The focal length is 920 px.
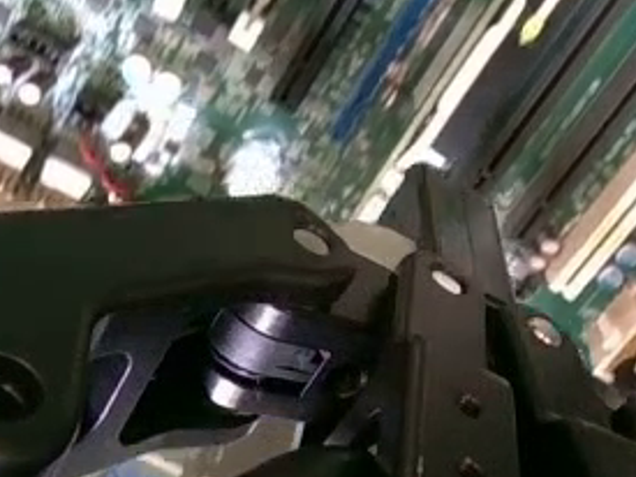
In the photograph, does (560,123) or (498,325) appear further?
(560,123)

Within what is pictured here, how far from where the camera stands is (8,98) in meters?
0.272

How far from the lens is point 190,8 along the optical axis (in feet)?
0.813

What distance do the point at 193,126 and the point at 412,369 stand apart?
0.189m

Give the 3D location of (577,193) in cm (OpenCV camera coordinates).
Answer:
(7.9, -1.4, 27.2)

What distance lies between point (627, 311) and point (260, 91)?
5.13 inches

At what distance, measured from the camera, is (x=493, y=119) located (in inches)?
10.32

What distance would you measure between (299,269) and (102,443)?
1.27 inches

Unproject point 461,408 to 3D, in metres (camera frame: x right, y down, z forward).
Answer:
(0.015, 0.017, 0.092)

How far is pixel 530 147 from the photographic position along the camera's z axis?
267mm

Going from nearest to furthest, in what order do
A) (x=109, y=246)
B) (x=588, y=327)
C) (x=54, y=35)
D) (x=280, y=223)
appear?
1. (x=109, y=246)
2. (x=280, y=223)
3. (x=54, y=35)
4. (x=588, y=327)

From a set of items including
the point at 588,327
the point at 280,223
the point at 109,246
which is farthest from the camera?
the point at 588,327

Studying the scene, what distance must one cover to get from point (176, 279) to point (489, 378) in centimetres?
3.6

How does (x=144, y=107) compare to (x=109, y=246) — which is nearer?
(x=109, y=246)

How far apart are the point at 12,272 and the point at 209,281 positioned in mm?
24

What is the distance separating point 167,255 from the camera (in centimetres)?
10.1

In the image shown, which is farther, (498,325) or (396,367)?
(498,325)

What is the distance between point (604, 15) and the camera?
24.2 cm

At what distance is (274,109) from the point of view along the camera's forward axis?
269mm

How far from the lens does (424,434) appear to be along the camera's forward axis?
0.083m

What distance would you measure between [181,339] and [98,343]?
0.063 feet

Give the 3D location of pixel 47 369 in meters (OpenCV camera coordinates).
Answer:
(-0.022, 0.011, 0.077)

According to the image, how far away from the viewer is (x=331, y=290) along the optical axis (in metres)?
0.118
